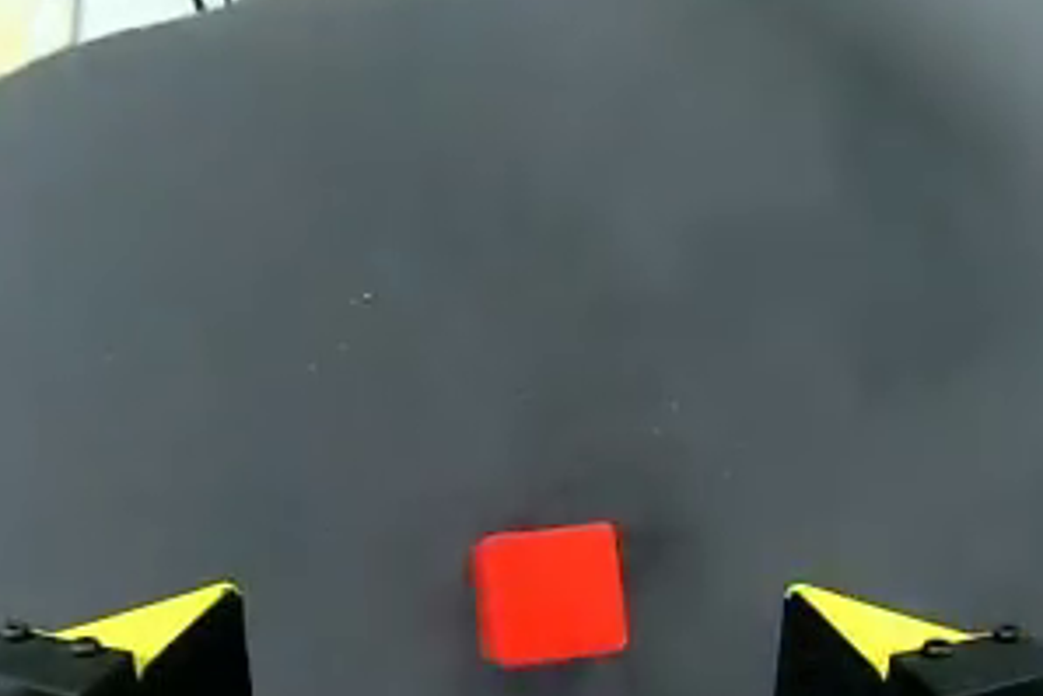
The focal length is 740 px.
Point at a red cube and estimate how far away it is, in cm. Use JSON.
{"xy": [554, 606], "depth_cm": 16.1}
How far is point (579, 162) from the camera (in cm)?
23.8
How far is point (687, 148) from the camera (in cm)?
24.8
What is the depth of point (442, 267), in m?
0.22
